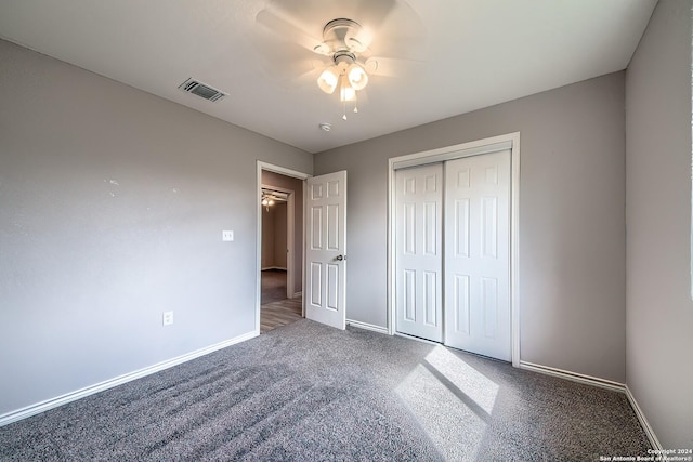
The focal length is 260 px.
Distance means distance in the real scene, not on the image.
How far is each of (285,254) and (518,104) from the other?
7.74 metres

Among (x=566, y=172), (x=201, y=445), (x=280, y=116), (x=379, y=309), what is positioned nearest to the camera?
(x=201, y=445)

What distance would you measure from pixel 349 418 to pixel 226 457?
28.5 inches

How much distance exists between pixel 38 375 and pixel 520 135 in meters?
4.11

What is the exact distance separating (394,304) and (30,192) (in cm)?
325

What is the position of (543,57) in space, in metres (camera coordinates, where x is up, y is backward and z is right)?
(1.21, -1.82, 1.38)

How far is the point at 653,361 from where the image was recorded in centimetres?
148

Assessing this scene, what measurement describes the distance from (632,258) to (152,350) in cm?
380

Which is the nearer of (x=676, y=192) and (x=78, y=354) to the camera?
(x=676, y=192)

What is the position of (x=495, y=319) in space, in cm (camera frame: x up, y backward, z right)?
(-85, -248, 142)

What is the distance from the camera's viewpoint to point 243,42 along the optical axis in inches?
66.6

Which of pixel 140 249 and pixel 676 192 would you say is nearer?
pixel 676 192

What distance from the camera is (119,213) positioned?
2.10 m

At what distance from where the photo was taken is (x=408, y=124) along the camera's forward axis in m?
2.93

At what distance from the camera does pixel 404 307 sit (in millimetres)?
3102

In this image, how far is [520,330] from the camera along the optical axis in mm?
2324

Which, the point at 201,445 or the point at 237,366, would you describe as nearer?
the point at 201,445

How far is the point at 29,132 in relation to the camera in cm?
174

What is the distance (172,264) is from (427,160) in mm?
2765

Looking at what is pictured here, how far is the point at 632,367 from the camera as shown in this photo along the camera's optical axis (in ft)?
5.90

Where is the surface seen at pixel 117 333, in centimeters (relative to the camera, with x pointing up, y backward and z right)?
(-82, -208, -183)

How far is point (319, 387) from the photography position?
204cm

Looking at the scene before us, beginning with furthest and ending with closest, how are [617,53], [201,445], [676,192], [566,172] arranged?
[566,172]
[617,53]
[201,445]
[676,192]
